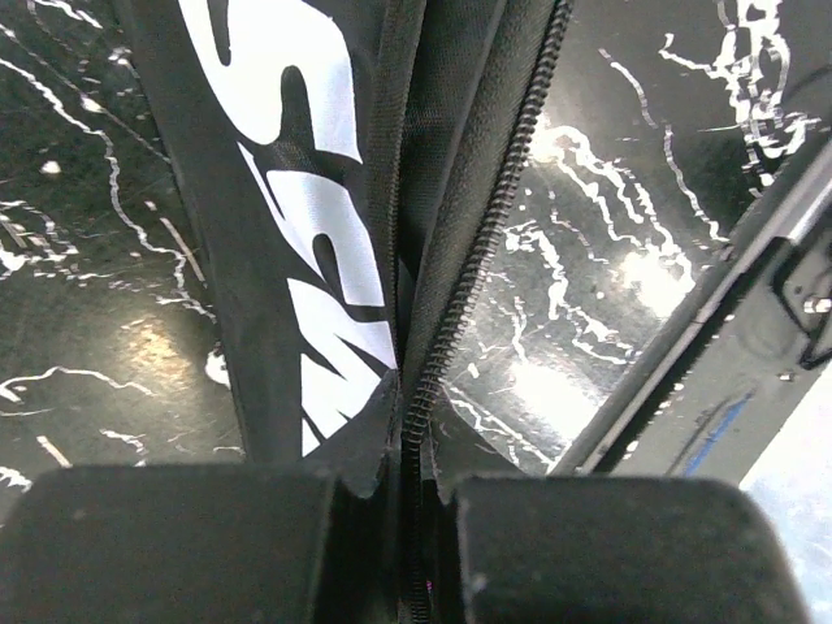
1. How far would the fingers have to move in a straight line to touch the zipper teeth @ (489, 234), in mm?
approximately 65 millimeters
